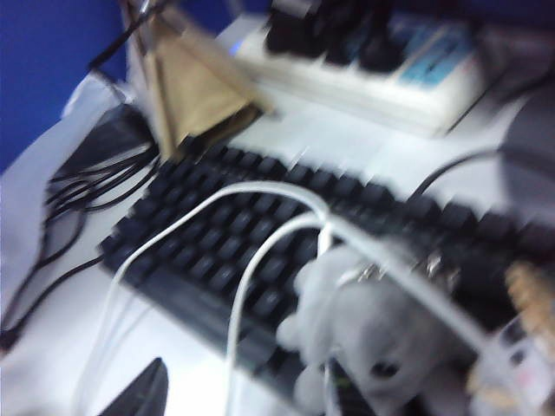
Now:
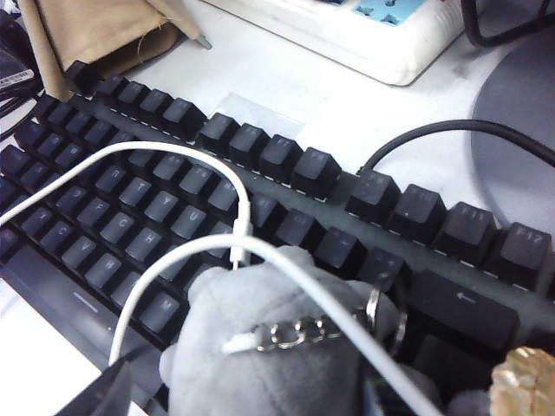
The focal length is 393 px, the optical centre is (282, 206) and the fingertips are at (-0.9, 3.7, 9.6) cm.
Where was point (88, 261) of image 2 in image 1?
[209, 273]
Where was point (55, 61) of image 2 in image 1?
[171, 137]
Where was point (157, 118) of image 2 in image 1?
[252, 171]
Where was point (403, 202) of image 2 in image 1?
[444, 216]
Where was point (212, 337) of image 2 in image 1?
[327, 280]
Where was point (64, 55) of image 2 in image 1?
[179, 132]
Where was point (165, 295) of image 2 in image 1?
[269, 292]
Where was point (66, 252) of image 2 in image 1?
[192, 268]
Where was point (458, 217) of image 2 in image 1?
[486, 222]
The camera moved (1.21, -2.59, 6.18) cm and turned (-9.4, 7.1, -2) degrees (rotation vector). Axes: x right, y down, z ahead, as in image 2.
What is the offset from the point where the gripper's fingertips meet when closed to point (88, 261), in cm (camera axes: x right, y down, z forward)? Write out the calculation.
Same point in image 1: (209, 273)
Lens distortion: small
With the camera's turn undone = (209, 273) rotated by (9.4, -7.1, 2) degrees = (157, 205)
Parallax in x = 157 - 88 = 69 px
Pixels from centre = 157 - 282 = -125 px
Depth = (focal length * move right - pixels from centre * move ahead) / parallax = (393 * 1.21 - (-125) * 6.18) / 69 = (475.53 - (-772.5)) / 69 = 1248.03 / 69 = 18.1 cm
Right of the camera = (x - centre x) * depth / focal length = (88 - 282) * 18.1 / 393 = -8.9 cm
Down from the camera = (y - centre y) * depth / focal length = (261 - 206) * 18.1 / 393 = 2.5 cm
Offset = (right, down, depth) - fingertips = (-8.9, 2.5, 18.1) - (-0.9, 3.7, 9.6) = (-8.0, -1.2, 8.5) cm
Would the fingertips close on that exact spot? no
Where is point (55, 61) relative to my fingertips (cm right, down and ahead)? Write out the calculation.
Same point in image 1: (171, 137)
Lens distortion: small
With the camera's turn undone = (171, 137) rotated by (9.4, -7.1, 2) degrees = (113, 58)
Parallax in x = 113 - 55 = 58 px
Pixels from centre = 113 - 282 = -169 px
Depth = (focal length * move right - pixels from centre * move ahead) / parallax = (393 * 1.21 - (-169) * 6.18) / 58 = (475.53 - (-1044.42)) / 58 = 1519.95 / 58 = 26.2 cm
Right of the camera = (x - centre x) * depth / focal length = (55 - 282) * 26.2 / 393 = -15.1 cm
Down from the camera = (y - centre y) * depth / focal length = (61 - 206) * 26.2 / 393 = -9.7 cm
Offset = (right, down, depth) - fingertips = (-15.1, -9.7, 26.2) - (-0.9, 3.7, 9.6) = (-14.2, -13.4, 16.6) cm
Would the fingertips close on that exact spot? no
